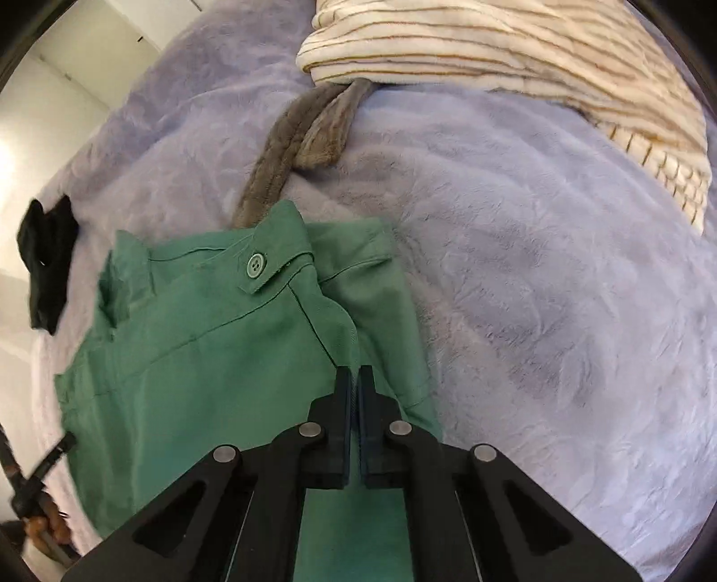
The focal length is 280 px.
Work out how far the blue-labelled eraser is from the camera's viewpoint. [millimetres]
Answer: No blue-labelled eraser visible
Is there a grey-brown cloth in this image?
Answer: Yes
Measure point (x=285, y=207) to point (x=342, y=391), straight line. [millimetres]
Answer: 114
